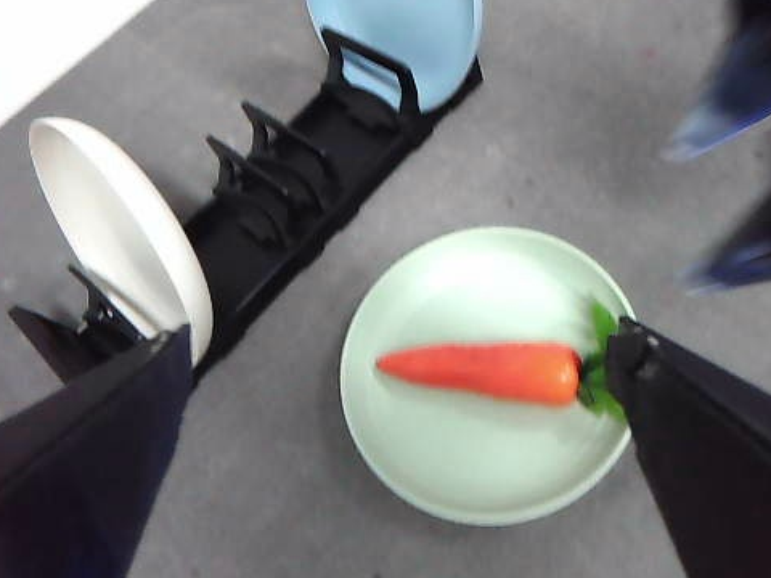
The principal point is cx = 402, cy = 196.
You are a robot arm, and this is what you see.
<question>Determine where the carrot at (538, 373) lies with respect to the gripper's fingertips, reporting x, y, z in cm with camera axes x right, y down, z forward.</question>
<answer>(8.5, 8.3, 32.0)</answer>
